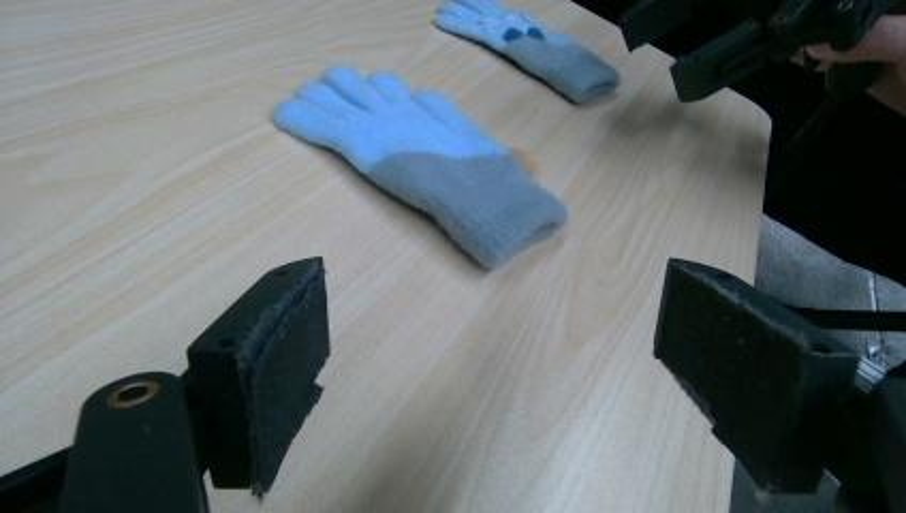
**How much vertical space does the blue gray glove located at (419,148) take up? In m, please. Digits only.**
0.018

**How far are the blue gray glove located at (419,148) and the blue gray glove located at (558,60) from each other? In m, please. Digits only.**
0.151

